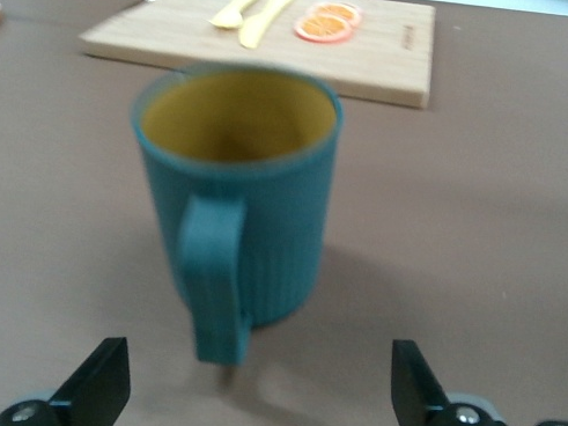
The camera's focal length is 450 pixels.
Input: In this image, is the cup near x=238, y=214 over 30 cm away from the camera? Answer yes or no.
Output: no
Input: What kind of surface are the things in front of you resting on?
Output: They are on a plain, smooth, grayish-brown tabletop.
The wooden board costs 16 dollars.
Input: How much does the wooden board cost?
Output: 16 dollars
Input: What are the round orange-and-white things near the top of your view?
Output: Citrus slices, possibly fake
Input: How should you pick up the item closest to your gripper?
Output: Grip it gently and keep it upright
